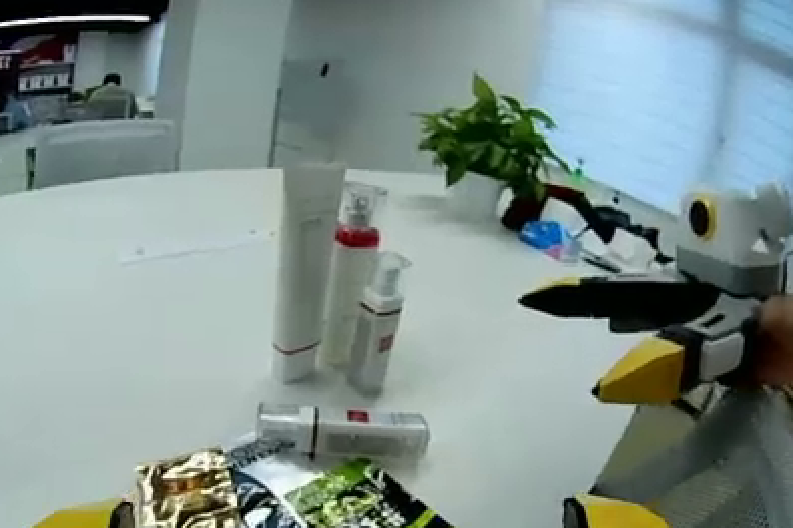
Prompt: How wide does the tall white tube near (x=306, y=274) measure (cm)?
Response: 4.0

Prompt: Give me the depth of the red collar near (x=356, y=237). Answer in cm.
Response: 34.3

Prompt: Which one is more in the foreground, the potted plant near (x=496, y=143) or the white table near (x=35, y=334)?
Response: white table

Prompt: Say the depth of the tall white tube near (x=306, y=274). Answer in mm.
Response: 321

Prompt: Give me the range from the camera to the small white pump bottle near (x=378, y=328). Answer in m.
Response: 0.331

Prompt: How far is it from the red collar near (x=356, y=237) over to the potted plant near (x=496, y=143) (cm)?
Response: 75.8

